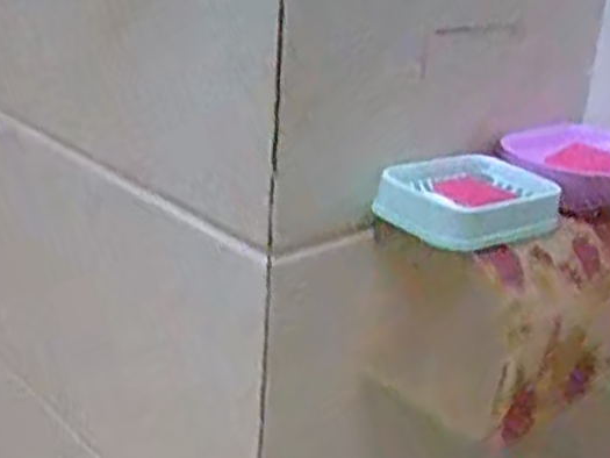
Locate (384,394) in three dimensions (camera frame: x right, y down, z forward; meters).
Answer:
(0.065, 0.137, 0.704)

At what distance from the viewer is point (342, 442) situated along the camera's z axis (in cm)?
71.7

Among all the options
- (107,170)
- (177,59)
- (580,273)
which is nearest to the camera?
(177,59)

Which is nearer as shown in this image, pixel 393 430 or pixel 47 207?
pixel 47 207

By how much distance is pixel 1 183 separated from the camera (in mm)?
468

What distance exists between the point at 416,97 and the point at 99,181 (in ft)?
0.872

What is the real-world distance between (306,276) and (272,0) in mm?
204

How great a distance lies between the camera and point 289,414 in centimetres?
68.5

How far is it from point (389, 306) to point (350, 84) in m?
0.174

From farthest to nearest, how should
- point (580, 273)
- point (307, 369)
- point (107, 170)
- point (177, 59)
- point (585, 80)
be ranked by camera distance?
point (585, 80), point (307, 369), point (580, 273), point (107, 170), point (177, 59)

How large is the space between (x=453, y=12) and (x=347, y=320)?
24.2 cm

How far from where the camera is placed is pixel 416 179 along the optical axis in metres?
0.613

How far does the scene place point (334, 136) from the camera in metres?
0.627

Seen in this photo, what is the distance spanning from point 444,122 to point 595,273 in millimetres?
170

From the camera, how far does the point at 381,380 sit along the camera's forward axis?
69.4 cm

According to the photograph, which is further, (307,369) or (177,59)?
(307,369)

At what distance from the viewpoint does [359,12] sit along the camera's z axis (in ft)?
1.824

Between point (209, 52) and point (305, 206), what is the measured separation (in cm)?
21.8

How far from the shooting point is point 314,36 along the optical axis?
540 millimetres

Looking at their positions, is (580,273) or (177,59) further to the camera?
(580,273)

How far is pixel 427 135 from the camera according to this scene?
68.6 cm

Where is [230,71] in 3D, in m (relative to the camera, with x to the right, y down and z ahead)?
(-0.042, -0.090, 0.491)

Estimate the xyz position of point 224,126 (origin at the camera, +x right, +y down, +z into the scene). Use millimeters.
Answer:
(-49, -62, 521)
